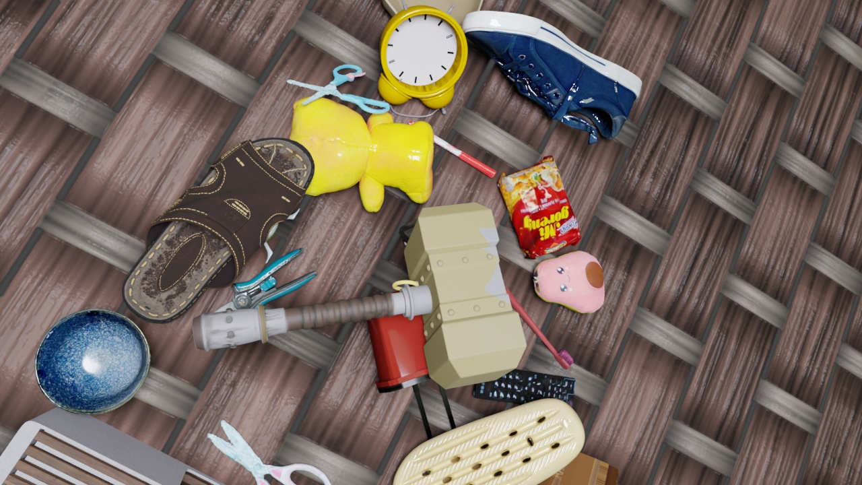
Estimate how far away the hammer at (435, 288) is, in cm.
66.4
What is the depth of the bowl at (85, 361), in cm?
69.8
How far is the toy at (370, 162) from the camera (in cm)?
79.0
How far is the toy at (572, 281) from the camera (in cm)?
87.1
